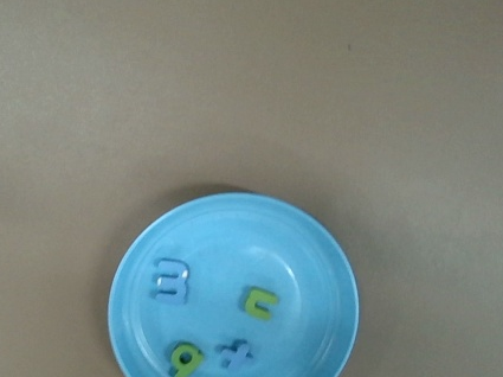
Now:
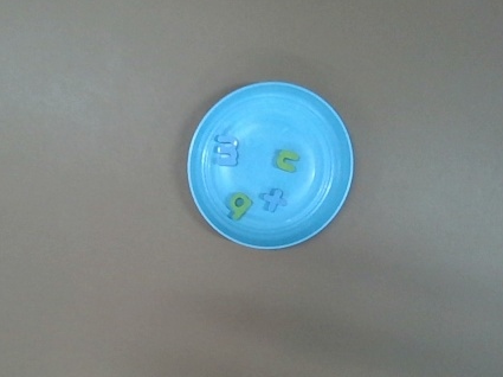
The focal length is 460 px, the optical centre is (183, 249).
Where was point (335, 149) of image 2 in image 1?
[332, 296]
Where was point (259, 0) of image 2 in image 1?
[236, 62]
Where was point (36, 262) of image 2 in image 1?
out of view
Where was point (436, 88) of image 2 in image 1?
[484, 214]
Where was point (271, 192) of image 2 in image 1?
[234, 346]
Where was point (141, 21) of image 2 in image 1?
[50, 77]
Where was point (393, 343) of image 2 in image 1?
out of view
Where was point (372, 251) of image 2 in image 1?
out of view
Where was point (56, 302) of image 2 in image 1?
out of view
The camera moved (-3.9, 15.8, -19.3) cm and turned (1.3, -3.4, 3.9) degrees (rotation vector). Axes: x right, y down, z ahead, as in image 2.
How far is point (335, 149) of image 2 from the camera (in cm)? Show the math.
Match in image 1: (332, 296)
Lens distortion: small
With the camera's turn undone = (332, 296) rotated by (-1.3, 3.4, -3.9) degrees = (366, 296)
Shift in y = 296 - 149 = 147 px
Pixels from centre = 296 - 249 = 47 px
Depth = (focal length · move down - pixels from centre · move ahead) / shift = (460 · 15.8 - 47 · (-19.3)) / 147 = (7268 - (-907.1)) / 147 = 8175.1 / 147 = 55.6 cm
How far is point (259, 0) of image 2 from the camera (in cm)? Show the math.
Match in image 1: (236, 62)
Lens distortion: small
With the camera's turn undone = (236, 62) rotated by (-1.3, 3.4, -3.9) degrees = (251, 69)
Shift in y = 69 - 0 = 69 px
Pixels from centre = 69 - 249 = -180 px
Depth = (focal length · move down - pixels from centre · move ahead) / shift = (460 · 15.8 - (-180) · (-19.3)) / 69 = (7268 - 3474) / 69 = 3794 / 69 = 55.0 cm
